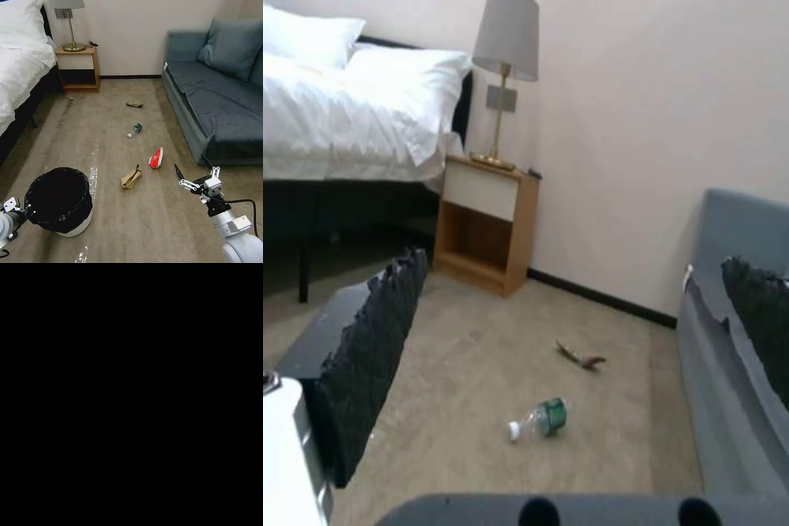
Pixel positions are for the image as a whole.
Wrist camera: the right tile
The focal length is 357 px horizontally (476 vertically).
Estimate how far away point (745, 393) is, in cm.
64.4
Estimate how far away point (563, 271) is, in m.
1.973
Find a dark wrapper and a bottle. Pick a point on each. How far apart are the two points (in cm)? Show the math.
Dark wrapper: pixel (581, 358), depth ≈ 126.3 cm
Bottle: pixel (541, 419), depth ≈ 89.6 cm
Gap in the image plane ≈ 14.6 cm
Depth gap = 126.3 - 89.6 = 36.7 cm
Total distance = √(gap in the image plane² + depth gap²) = √(14.6² + 36.7²) = 39.5 cm
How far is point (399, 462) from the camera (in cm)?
72.8
